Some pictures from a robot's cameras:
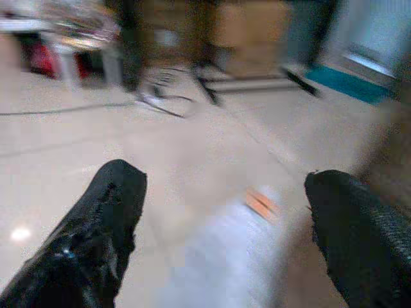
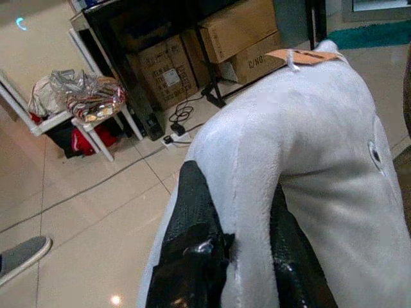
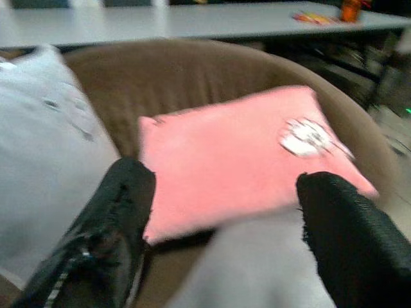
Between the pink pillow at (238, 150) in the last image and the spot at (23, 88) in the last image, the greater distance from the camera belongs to the pink pillow at (238, 150) in the last image.
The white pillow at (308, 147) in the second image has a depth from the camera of 9 cm.
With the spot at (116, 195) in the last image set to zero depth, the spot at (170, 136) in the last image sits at 41 cm.
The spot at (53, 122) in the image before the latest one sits 146 cm from the camera.
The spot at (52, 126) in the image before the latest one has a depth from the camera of 146 cm.
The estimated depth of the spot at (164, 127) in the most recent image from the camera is 50 cm.
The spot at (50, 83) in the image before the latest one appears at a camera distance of 130 cm.
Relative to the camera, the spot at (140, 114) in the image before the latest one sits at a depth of 133 cm.
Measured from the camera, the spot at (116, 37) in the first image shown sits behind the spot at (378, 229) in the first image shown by 114 cm.
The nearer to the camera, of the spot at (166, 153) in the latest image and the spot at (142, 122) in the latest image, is the spot at (166, 153) in the latest image.
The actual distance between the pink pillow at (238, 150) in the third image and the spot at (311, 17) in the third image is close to 84 cm.
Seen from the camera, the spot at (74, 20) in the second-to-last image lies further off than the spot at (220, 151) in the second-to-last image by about 125 cm.
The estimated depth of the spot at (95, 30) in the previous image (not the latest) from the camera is 111 cm.
